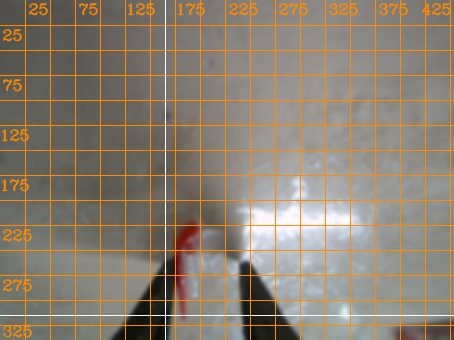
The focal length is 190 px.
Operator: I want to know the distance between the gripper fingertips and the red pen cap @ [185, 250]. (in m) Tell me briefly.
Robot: Distance from the fingertips to the red pen cap @ [185, 250]: 0.015m.
